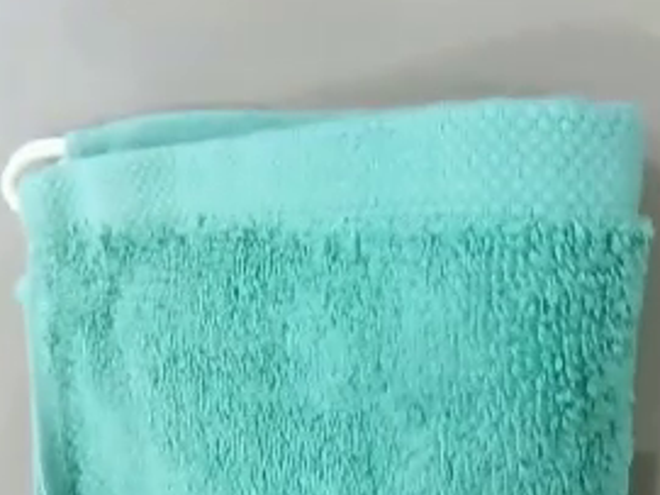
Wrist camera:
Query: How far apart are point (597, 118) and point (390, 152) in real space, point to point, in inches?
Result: about 1.6 inches
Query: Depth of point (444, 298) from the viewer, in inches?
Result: about 6.3 inches
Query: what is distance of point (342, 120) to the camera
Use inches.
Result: about 6.9 inches
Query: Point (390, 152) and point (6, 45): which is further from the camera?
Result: point (6, 45)
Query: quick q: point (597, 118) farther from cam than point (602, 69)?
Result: no
